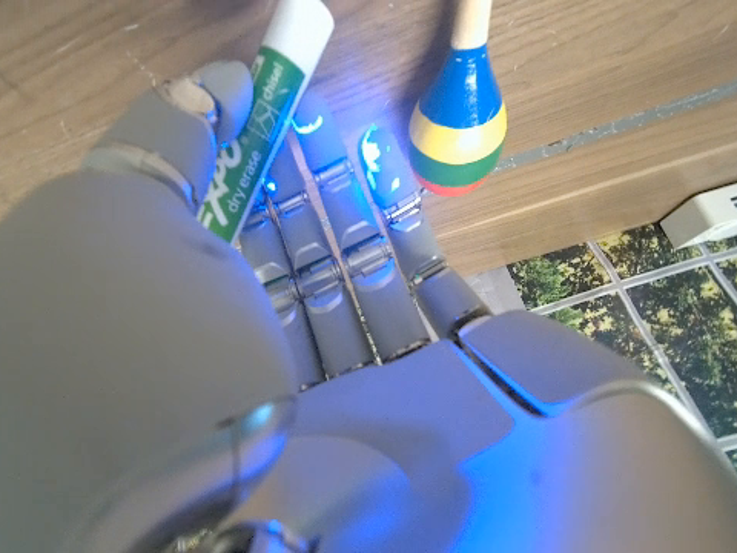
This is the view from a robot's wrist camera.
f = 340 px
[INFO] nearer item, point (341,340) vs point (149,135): point (149,135)
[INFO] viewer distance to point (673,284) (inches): 20
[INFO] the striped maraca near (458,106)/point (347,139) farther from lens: point (347,139)
